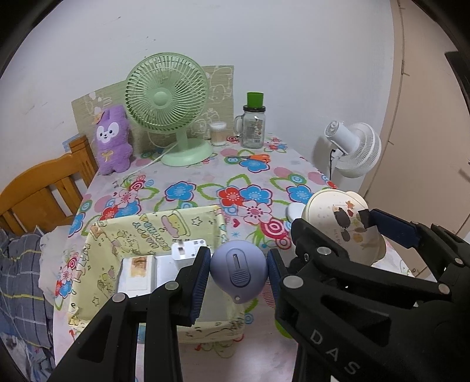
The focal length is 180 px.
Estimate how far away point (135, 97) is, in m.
0.320
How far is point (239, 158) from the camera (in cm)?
52.9
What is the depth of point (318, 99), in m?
0.663
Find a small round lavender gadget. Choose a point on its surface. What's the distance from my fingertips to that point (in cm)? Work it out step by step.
Where the fingertips would meet: pixel (236, 252), depth ~ 13.1 cm
Small round lavender gadget: pixel (238, 267), depth ~ 11.1 cm
Forward = object depth - fingertip depth = 11.1 - 13.1 = -2.0 cm
Right of the fingertips ~ 0.2 cm
Down from the fingertips ~ 0.5 cm
Total distance = sqrt(forward**2 + right**2 + down**2) = sqrt((-2.0)**2 + 0.2**2 + 0.5**2) = 2.1 cm
